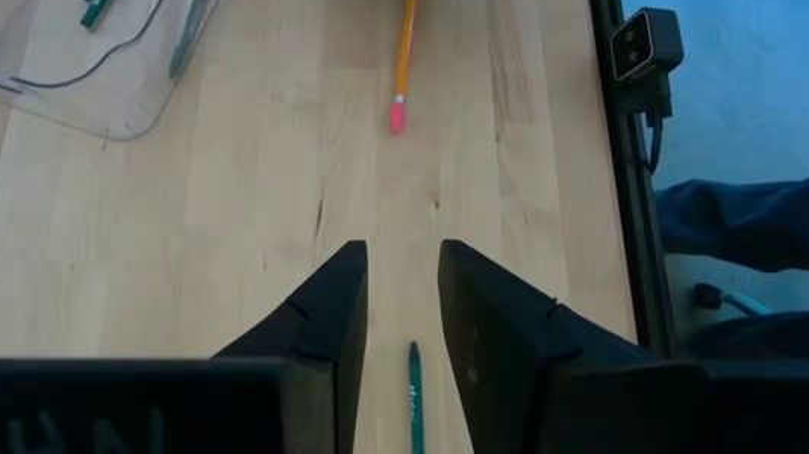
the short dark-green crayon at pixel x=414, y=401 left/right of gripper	right
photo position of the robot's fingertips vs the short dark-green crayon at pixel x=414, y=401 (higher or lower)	higher
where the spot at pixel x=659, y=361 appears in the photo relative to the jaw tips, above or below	below
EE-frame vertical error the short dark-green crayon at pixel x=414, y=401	19.2cm down
